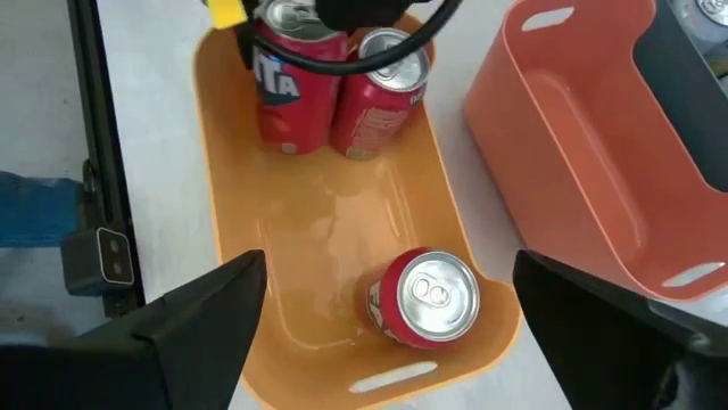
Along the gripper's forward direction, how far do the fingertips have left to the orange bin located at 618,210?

29.5 cm.

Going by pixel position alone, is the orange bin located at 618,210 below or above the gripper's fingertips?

Above.

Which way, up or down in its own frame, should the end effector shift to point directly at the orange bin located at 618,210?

Down.

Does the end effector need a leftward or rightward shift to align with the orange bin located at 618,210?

Right.

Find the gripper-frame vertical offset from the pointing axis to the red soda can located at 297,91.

Up: 4.0 cm.

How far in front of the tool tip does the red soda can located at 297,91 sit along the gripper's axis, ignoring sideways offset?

16.9 cm.

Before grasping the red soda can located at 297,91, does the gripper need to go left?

Yep.

